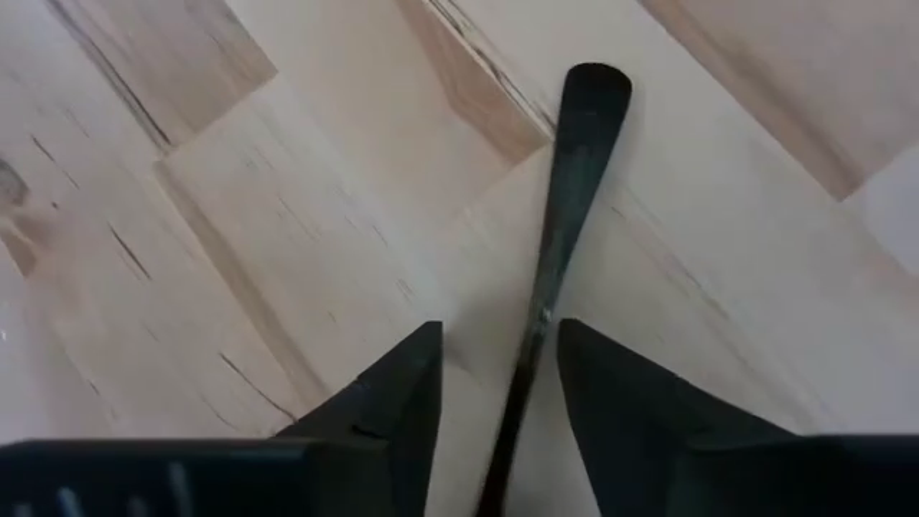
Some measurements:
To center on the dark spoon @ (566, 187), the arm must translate right.
